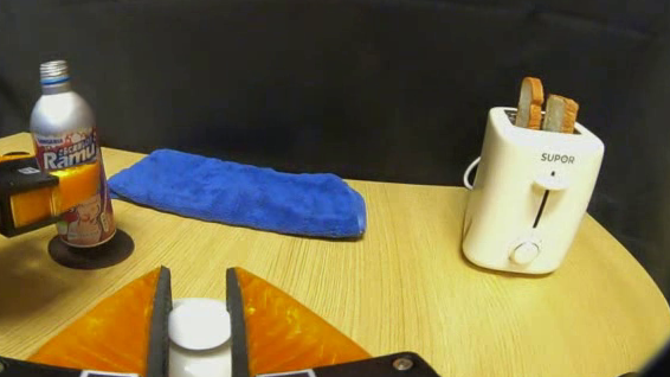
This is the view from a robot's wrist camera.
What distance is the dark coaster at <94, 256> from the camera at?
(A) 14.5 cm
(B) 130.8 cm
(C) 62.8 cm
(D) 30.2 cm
(D) 30.2 cm
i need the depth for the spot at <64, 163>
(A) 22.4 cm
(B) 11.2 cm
(A) 22.4 cm
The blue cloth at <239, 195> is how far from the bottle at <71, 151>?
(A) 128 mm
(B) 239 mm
(B) 239 mm
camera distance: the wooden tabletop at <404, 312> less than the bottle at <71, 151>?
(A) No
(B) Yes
(A) No
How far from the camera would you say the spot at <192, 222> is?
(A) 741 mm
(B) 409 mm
(B) 409 mm
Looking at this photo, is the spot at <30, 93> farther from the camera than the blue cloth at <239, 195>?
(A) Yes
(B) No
(A) Yes
